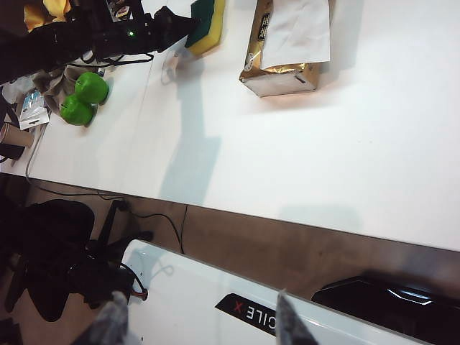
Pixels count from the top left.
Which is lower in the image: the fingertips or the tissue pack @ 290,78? the fingertips
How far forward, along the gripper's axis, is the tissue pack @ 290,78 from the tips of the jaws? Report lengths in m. 0.355m
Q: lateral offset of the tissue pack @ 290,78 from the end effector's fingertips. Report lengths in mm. right: 72mm
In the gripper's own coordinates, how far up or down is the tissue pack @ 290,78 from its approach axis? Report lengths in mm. down: 35mm
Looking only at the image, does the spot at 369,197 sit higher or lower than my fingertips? higher
